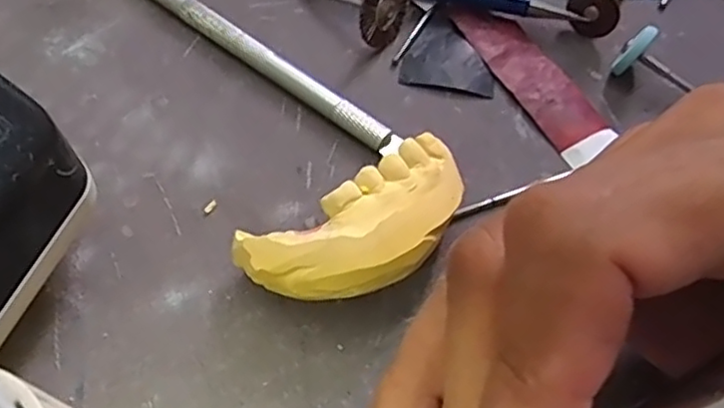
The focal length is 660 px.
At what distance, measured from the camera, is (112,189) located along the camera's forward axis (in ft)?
0.638

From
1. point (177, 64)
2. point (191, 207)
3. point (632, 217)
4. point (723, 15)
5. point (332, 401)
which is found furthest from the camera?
point (723, 15)

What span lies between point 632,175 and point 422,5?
15.9 centimetres

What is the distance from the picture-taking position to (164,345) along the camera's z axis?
173 millimetres

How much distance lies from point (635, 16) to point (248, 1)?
0.137 m

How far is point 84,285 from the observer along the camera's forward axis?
0.588 feet

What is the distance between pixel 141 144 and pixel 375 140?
7.4 centimetres

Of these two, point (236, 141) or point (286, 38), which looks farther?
point (286, 38)

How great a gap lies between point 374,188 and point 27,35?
0.467 ft

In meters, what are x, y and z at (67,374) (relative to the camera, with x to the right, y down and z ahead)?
(-0.078, 0.045, 0.166)

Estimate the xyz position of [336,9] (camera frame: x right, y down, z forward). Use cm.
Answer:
(-1.0, -7.0, 23.6)

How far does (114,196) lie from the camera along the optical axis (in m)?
0.193

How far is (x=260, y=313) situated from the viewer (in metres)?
0.180

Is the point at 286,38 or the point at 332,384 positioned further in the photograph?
the point at 286,38

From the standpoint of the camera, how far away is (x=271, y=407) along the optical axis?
6.60 inches

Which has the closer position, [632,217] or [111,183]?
[632,217]

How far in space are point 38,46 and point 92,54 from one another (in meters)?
0.020

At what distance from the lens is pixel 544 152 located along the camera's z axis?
0.212 metres

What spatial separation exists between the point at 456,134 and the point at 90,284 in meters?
0.121

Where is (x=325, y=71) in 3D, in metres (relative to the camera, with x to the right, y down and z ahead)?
(-0.013, -0.045, 0.223)

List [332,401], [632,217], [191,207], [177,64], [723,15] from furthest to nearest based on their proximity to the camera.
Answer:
1. [723,15]
2. [177,64]
3. [191,207]
4. [332,401]
5. [632,217]

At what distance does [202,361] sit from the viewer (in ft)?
0.562

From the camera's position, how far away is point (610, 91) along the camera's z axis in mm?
225
